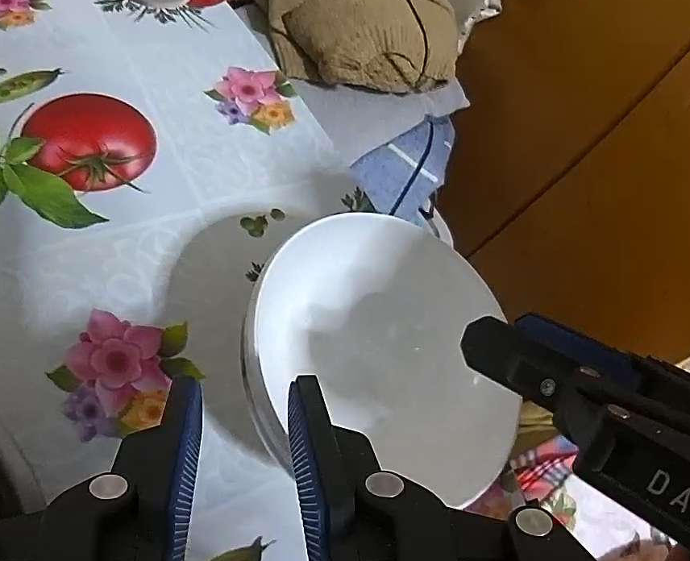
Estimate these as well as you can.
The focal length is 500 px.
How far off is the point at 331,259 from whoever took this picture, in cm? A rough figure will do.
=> 17 cm
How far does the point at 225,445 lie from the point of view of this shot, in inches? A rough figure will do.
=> 7 in
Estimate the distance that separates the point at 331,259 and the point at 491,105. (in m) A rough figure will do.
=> 0.83 m
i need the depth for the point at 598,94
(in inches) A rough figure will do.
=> 28 in
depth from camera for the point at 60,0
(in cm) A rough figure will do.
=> 25 cm
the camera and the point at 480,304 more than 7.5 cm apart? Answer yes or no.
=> Yes
